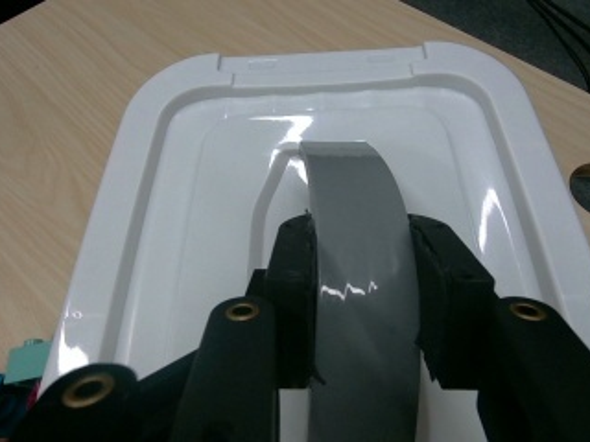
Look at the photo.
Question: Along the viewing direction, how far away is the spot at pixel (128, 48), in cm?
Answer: 40.0 centimetres.

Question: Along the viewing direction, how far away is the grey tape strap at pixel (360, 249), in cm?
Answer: 8.9 centimetres.

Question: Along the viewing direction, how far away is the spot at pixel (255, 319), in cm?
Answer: 6.9 centimetres.

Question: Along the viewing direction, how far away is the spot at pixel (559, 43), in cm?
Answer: 120.3 centimetres.

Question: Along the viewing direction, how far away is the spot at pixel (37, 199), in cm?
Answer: 32.3 centimetres.

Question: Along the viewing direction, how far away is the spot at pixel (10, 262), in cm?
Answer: 30.0 centimetres.

